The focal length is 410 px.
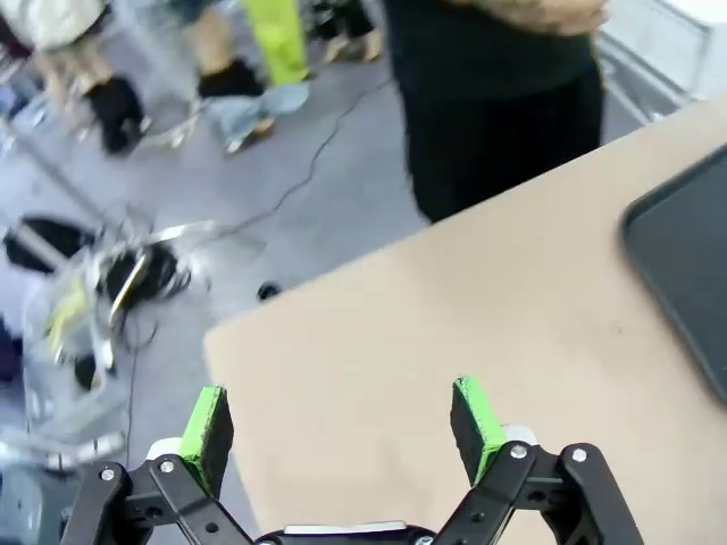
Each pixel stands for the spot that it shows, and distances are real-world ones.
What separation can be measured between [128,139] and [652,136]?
9.021 feet

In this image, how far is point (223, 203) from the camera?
5.863 ft

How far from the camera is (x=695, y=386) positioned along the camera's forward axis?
0.278 m

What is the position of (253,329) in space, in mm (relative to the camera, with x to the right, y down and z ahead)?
(-104, 50, 415)

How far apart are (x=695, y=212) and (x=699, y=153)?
10.9 cm

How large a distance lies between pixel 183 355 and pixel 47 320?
32.80 inches

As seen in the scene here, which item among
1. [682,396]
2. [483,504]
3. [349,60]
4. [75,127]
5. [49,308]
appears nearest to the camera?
[483,504]

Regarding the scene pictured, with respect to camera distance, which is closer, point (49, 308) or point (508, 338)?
point (508, 338)

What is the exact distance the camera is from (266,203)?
1.715 meters

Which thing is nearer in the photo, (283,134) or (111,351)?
(111,351)

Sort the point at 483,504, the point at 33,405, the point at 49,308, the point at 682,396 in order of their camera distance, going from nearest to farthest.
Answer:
the point at 483,504
the point at 682,396
the point at 33,405
the point at 49,308

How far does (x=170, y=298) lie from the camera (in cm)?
162.7

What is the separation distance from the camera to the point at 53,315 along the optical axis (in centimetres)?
158.8

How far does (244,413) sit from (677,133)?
622 mm

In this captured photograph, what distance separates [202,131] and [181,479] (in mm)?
2341

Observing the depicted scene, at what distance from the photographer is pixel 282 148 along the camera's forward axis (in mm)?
1849

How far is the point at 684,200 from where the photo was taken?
35.7cm

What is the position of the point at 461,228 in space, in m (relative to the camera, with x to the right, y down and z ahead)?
(0.109, -0.054, 0.411)

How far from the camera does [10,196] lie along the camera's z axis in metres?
2.585

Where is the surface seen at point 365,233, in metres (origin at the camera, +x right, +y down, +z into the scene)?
(0.038, -0.179, 1.524)

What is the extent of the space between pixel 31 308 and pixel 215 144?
1.323m

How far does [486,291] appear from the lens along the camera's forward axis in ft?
1.230

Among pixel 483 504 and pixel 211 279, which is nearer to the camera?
pixel 483 504
